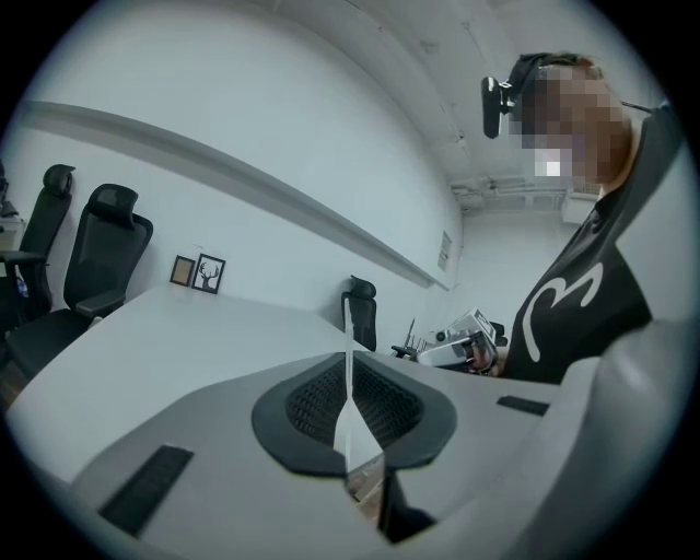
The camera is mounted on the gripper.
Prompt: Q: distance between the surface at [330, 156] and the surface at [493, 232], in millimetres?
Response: About 2790 mm.

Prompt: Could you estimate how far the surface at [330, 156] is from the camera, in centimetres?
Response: About 91.8 cm.

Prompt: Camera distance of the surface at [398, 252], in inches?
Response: About 56.9 in.

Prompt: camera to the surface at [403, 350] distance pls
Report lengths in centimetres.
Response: About 121.1 cm.

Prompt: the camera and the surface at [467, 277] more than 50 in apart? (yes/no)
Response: Yes.

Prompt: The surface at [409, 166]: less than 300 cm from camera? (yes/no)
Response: Yes.

